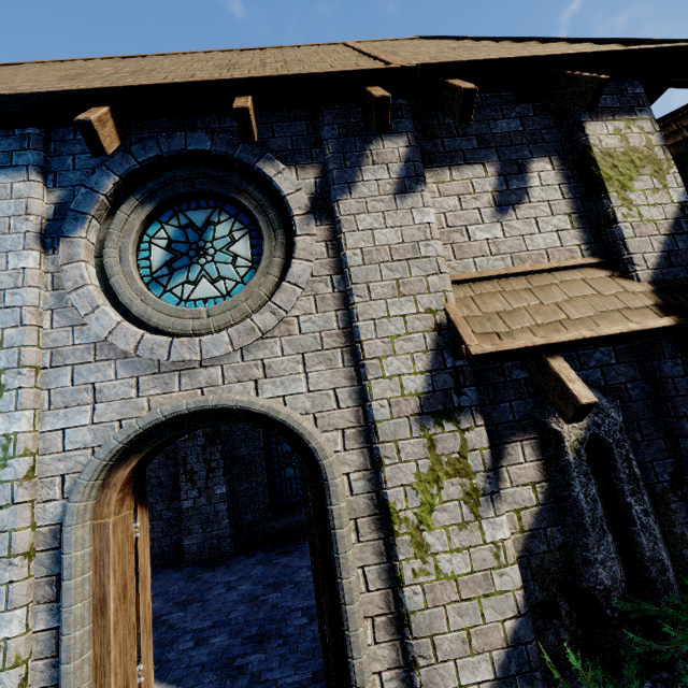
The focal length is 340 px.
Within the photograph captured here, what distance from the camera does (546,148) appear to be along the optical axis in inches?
160

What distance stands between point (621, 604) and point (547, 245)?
3353mm

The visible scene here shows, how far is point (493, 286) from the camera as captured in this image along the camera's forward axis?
3529 mm

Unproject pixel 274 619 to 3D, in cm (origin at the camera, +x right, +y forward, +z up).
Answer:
(-96, 478, -383)

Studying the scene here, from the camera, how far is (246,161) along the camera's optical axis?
365cm

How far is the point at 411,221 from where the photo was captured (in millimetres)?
3506

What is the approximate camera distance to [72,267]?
3.27 metres

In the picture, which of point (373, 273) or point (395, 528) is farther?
point (373, 273)

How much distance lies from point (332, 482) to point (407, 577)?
37.7 inches

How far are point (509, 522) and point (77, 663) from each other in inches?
141

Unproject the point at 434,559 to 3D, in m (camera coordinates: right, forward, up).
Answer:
(0.74, 2.82, -1.76)

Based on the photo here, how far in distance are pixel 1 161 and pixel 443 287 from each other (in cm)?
453

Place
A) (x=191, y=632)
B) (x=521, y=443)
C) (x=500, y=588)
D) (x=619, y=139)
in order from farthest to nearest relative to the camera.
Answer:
1. (x=191, y=632)
2. (x=619, y=139)
3. (x=521, y=443)
4. (x=500, y=588)

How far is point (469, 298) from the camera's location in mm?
3449

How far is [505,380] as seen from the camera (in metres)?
3.40

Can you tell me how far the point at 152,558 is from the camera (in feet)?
25.3

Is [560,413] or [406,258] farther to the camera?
[406,258]

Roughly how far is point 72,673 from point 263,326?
9.62ft

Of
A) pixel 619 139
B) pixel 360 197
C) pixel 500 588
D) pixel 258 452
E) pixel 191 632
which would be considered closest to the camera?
pixel 500 588

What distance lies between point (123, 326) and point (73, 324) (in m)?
0.47

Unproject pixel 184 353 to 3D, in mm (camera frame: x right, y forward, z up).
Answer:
(-1461, 3148, -84)

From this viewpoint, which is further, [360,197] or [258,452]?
[258,452]

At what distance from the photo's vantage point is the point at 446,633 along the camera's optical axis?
8.87 feet
